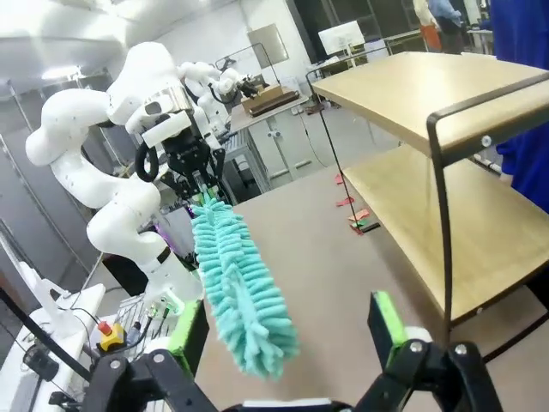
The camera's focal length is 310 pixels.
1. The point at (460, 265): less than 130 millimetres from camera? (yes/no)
No
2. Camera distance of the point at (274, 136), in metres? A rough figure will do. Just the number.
2.23
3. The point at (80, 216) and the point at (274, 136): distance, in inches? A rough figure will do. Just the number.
147
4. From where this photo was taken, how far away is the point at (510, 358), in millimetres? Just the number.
305
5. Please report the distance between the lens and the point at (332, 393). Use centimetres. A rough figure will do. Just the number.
40
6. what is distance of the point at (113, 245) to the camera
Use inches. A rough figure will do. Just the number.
29
